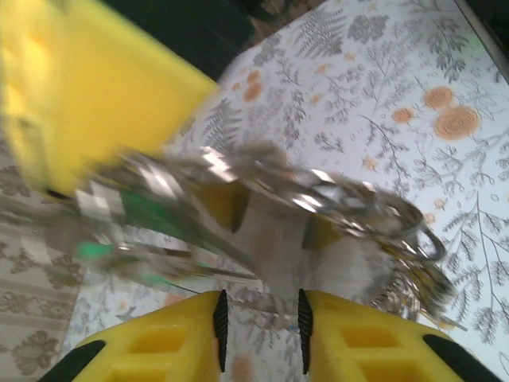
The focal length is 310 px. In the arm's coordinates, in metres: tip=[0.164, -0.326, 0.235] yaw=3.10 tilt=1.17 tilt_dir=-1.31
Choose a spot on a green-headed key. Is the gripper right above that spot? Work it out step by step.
Green-headed key: pixel (147, 211)
Where the gripper would land: (426, 368)
Offset right in the image ~ 0.001 m
Offset up in the image ~ 0.011 m
Image right, in the arm's axes = (cos(yaw), sin(yaw)) = (cos(3.10), sin(3.10)) = (-0.999, 0.042)
Image up, in the arm's axes = (-sin(yaw), cos(yaw)) = (-0.042, -0.999)
Move = offset right * image right + offset up * image up = 0.001 * (-0.999, 0.042) + 0.011 * (-0.042, -0.999) = (-0.001, -0.011) m
New position = tip + move = (0.164, -0.326) + (-0.001, -0.011) = (0.163, -0.337) m
Distance to move = sqrt((-0.001)**2 + (-0.011)**2) = 0.011 m
Lined up (within 0.02 m)? 0.011 < 0.02, so yes
